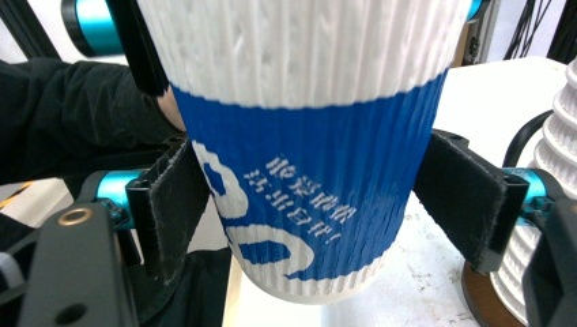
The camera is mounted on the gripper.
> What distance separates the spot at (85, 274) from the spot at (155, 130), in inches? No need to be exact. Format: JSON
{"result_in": 10}
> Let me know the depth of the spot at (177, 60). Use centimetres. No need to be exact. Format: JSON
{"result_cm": 7}
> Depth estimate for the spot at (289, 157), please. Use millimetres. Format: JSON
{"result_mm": 63}
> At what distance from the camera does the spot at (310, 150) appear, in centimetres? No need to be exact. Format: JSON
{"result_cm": 6}
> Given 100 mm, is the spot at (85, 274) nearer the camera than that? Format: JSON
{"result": true}
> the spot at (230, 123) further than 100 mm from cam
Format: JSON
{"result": false}
